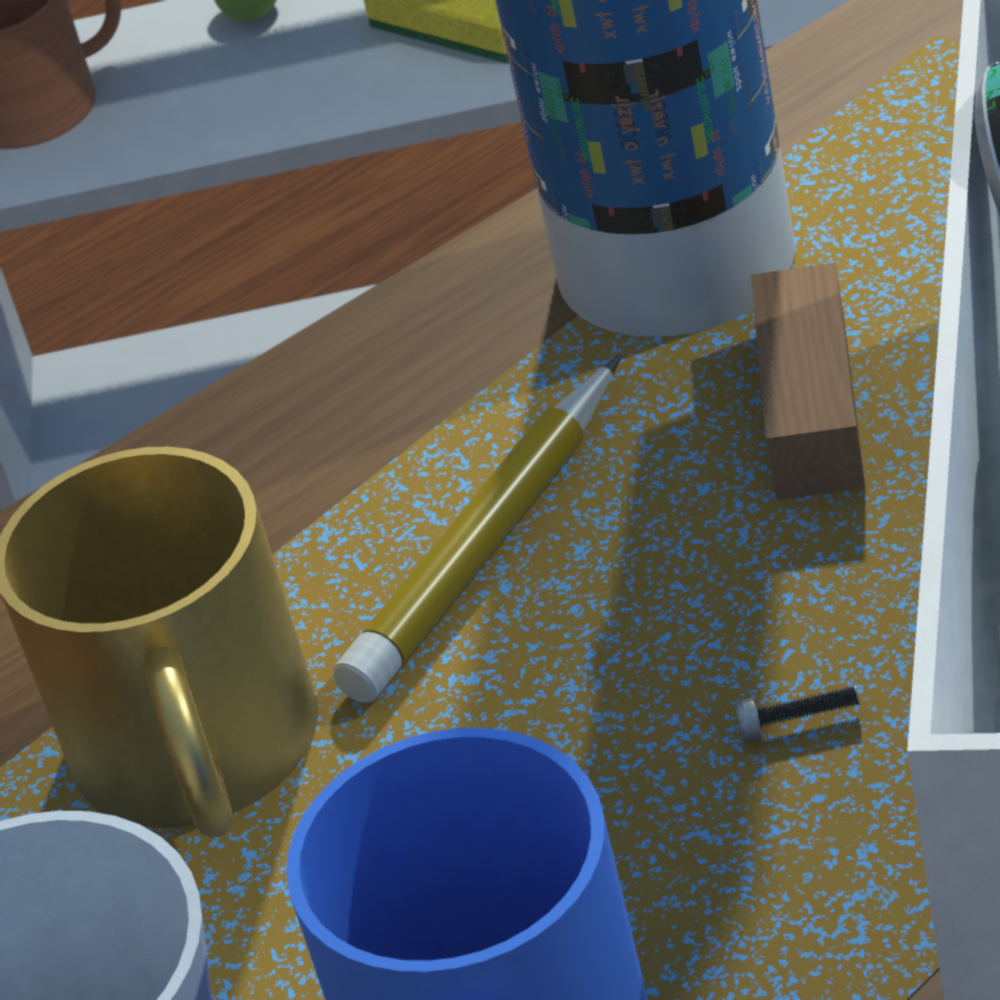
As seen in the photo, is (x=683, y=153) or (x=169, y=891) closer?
(x=169, y=891)

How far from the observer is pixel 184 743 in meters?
0.83

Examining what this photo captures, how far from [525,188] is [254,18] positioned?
1.170 ft

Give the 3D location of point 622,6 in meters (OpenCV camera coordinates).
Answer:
(0.035, -0.140, 0.936)

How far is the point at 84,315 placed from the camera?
2.41m

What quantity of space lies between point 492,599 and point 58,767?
0.13 metres

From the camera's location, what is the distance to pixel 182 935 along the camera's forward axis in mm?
788

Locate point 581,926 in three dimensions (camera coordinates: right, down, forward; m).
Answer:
(0.018, 0.094, 0.731)

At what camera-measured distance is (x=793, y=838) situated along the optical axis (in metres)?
0.85

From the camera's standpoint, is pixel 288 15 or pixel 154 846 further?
pixel 288 15

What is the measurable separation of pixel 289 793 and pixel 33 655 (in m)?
0.08

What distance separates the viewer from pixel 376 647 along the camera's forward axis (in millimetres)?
915

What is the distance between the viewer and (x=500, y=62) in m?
2.05

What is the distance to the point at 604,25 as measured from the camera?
94.0 centimetres

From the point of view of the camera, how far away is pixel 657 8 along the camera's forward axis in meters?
0.94

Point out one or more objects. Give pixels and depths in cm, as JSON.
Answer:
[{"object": "bolt", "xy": [789, 710], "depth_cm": 87.8}, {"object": "mug", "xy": [170, 658], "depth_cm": 84.9}]

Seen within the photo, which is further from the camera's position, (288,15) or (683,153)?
(288,15)

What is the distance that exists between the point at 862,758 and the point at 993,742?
169 mm
